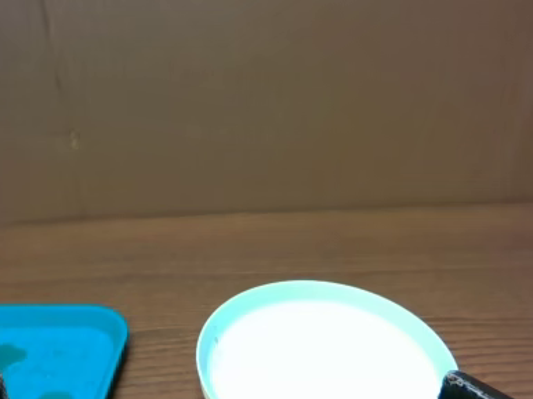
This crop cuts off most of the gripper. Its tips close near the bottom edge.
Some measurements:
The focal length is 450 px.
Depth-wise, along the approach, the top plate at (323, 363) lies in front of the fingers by 19.9 centimetres.
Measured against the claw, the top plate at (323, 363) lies right.
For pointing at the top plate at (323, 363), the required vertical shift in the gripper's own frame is down.
